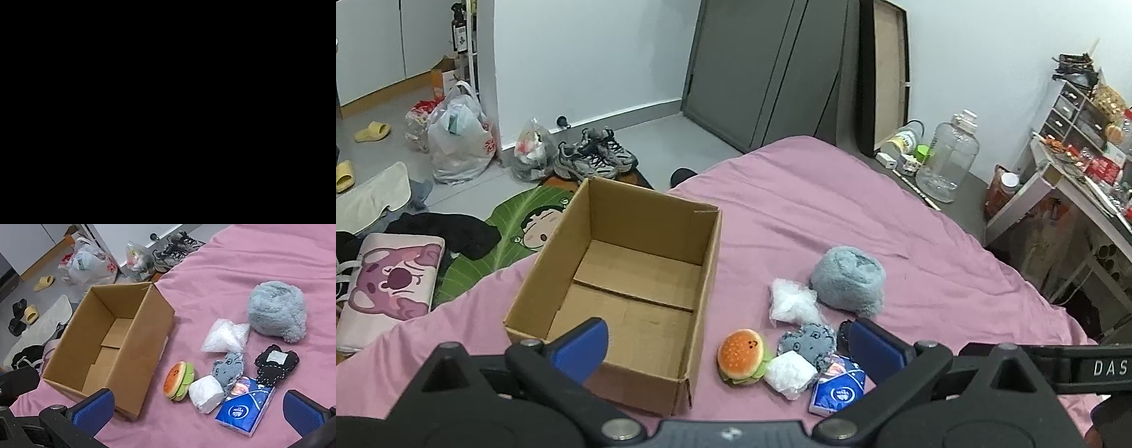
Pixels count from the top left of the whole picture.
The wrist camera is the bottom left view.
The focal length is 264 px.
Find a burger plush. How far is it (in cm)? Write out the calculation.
Location: (179, 381)
Edges: (169, 399), (188, 362)
Apparent span = √((188 − 169)² + (399 − 362)²) = 42 px
Physical span ≈ 6.1 cm
Distance from the camera = focal length × physical span ÷ apparent span = 264 × 6.1 ÷ 42 = 38.3 cm
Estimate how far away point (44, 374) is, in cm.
37.7
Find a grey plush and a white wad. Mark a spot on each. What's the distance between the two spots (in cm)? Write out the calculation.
Grey plush: at (228, 367), depth ≈ 34.7 cm
White wad: at (206, 394), depth ≈ 32.7 cm
Difference across the image ≈ 4.4 cm
Depth difference = 34.7 − 32.7 = 2.0 cm
Total distance = √(difference across the image² + depth difference²) = √(4.4² + 2.0²) = 4.8 cm
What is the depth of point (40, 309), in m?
1.649
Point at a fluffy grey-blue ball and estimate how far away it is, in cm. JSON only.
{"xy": [278, 312], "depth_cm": 33.2}
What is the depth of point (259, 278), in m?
0.449
